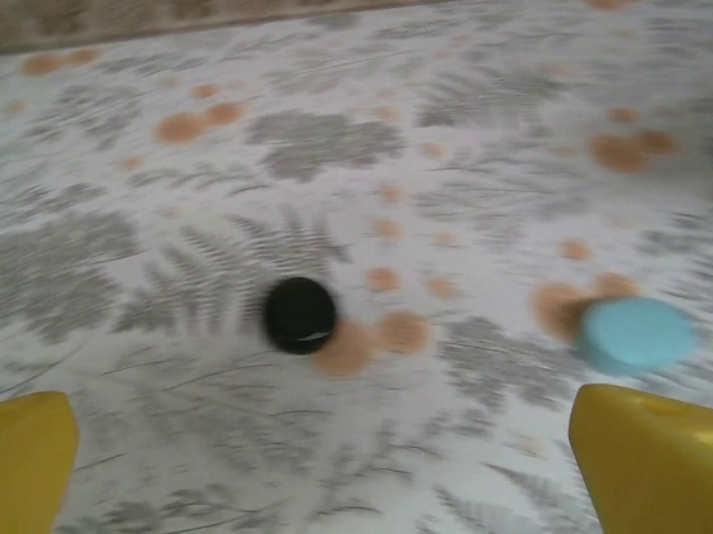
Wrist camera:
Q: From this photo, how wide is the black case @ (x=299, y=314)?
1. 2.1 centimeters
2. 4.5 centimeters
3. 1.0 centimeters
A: 2
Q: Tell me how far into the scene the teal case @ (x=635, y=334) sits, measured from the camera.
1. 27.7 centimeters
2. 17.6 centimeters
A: 1
